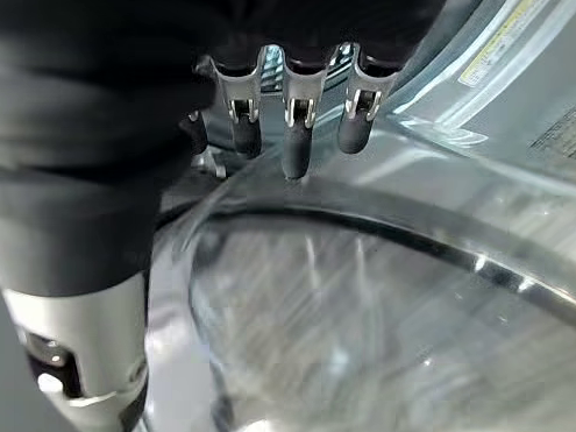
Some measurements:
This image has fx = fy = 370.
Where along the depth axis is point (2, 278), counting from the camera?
5.8 centimetres.
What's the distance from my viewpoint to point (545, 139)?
47.3 centimetres.
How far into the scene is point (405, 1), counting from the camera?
8.9 centimetres.
